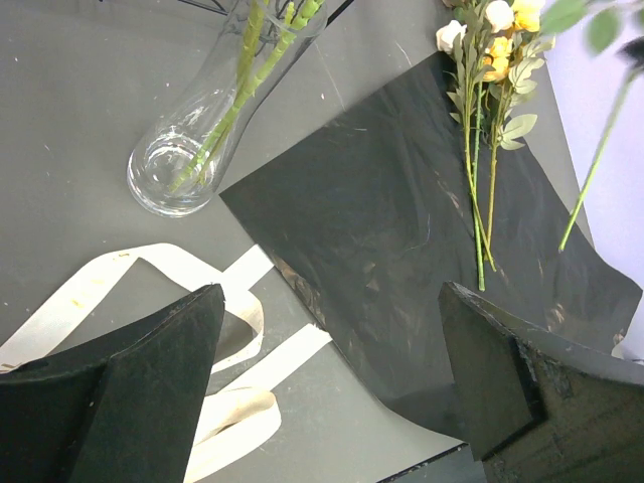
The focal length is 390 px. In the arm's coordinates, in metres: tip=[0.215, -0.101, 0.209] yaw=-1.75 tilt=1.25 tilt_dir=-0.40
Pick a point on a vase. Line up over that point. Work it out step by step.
Vase: pixel (179, 140)
Spot straight below the gripper: (193, 332)
Offset right in the image ≈ -0.031 m
Offset up in the image ≈ 0.154 m
Image right, in the arm's axes = (cos(yaw), sin(yaw)) = (cos(-1.75), sin(-1.75)) = (-0.178, -0.984)
Image up, in the arm's axes = (-sin(yaw), cos(yaw)) = (0.984, -0.178)
Move = offset right · image right + offset up · image up = -0.031 · (-0.178, -0.984) + 0.154 · (0.984, -0.178) = (0.157, 0.003) m
Goal = tip + move = (0.215, -0.101) + (0.157, 0.003) = (0.372, -0.098) m
Length of the move = √(0.157² + 0.003²) = 0.157 m
Lined up to begin with (within 0.02 m)? 0.157 ≥ 0.02, so no
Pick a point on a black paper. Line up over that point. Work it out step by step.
Black paper: pixel (360, 211)
Spot straight below the gripper: (193, 332)
Offset right in the image ≈ 0.164 m
Offset up in the image ≈ 0.136 m
Image right, in the arm's axes = (cos(yaw), sin(yaw)) = (cos(-1.75), sin(-1.75)) = (-0.178, -0.984)
Image up, in the arm's axes = (-sin(yaw), cos(yaw)) = (0.984, -0.178)
Move = offset right · image right + offset up · image up = 0.164 · (-0.178, -0.984) + 0.136 · (0.984, -0.178) = (0.105, -0.186) m
Goal = tip + move = (0.215, -0.101) + (0.105, -0.186) = (0.320, -0.287) m
Length of the move = √(0.105² + (-0.186)²) = 0.214 m
Lined up to begin with (within 0.02 m)? 0.214 ≥ 0.02, so no
